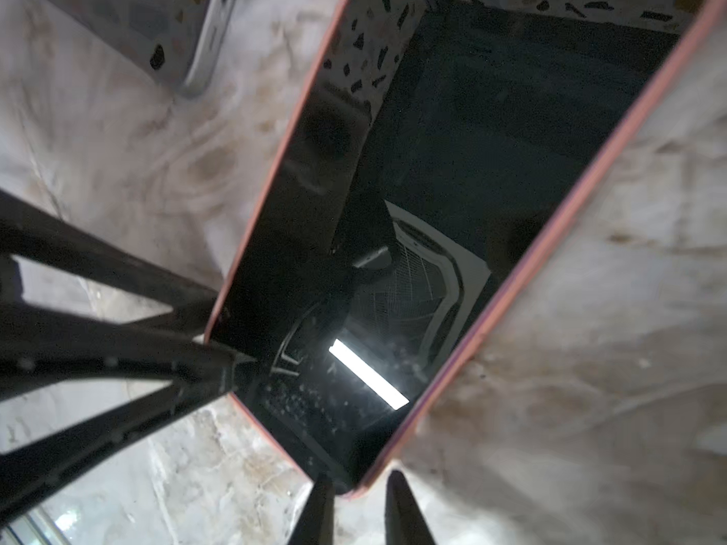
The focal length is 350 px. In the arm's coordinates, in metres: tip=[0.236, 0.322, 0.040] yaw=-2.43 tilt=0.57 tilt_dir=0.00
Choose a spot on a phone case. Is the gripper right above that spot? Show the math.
Phone case: pixel (554, 230)
Going straight down, the gripper lands at: (368, 477)
Error right in the image ~ 0.045 m
Error up in the image ~ 0.066 m
Image right, in the arm's axes = (cos(yaw), sin(yaw)) = (cos(-2.43), sin(-2.43)) = (-0.757, -0.653)
Image up, in the arm's axes = (-sin(yaw), cos(yaw)) = (0.653, -0.757)
Move = error right * image right + error up * image up = 0.045 * (-0.757, -0.653) + 0.066 * (0.653, -0.757) = (0.009, -0.079) m
Goal = tip + move = (0.236, 0.322) + (0.009, -0.079) = (0.245, 0.243) m
Distance to move = sqrt(0.009**2 + (-0.079)**2) = 0.080 m
Lined up (within 0.02 m)? 0.080 >= 0.02, so no
